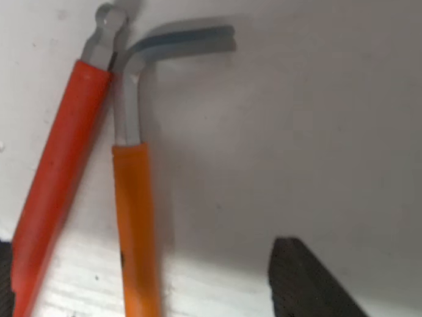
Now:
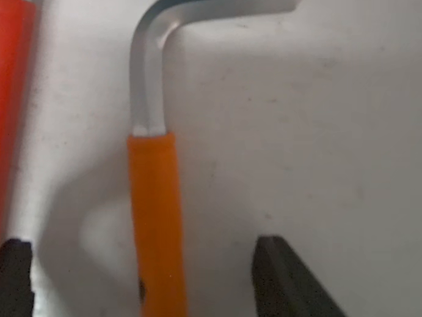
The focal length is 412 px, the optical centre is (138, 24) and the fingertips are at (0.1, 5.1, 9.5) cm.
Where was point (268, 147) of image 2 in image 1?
[219, 153]
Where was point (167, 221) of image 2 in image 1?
[144, 207]
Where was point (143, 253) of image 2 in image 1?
[124, 231]
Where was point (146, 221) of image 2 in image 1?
[127, 209]
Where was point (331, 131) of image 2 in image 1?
[266, 141]
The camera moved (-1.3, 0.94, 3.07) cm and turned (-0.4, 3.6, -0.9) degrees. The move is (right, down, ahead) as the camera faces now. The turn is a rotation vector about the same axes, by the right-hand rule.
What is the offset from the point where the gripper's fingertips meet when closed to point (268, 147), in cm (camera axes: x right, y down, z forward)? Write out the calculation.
In image 1: (219, 153)
Lens distortion: small
Corrected for the turn = (219, 153) rotated by (0.4, -3.6, 0.9) degrees = (190, 150)
Parallax in x = 190 - 268 = -78 px
Pixels from centre = 190 - 138 = 52 px
Depth = (focal length * move right - pixels from centre * move ahead) / parallax = (412 * (-1.3) - 52 * 3.07) / (-78) = (-535.6 - 159.64) / (-78) = -695.24 / (-78) = 8.9 cm
Right of the camera ≈ 2.8 cm
Down from the camera ≈ 2.5 cm
Offset = (right, down, depth) - fingertips = (2.8, 2.5, 8.9) - (0.1, 5.1, 9.5) = (2.7, -2.6, -0.6) cm
Would closing now pinch that exact spot? no
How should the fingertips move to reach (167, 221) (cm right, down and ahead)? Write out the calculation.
In image 1: (144, 207)
Lens distortion: small
Corrected for the turn = (144, 207) rotated by (0.4, -3.6, 0.9) degrees = (115, 204)
Parallax in x = 115 - 167 = -52 px
Pixels from centre = 115 - 138 = -23 px
Depth = (focal length * move right - pixels from centre * move ahead) / parallax = (412 * (-1.3) - (-23) * 3.07) / (-52) = (-535.6 - (-70.61)) / (-52) = -464.99 / (-52) = 8.9 cm
Right of the camera ≈ 0.6 cm
Down from the camera ≈ 4.0 cm
Offset = (right, down, depth) - fingertips = (0.6, 4.0, 8.9) - (0.1, 5.1, 9.5) = (0.5, -1.1, -0.6) cm
Would closing now pinch that exact spot? maybe
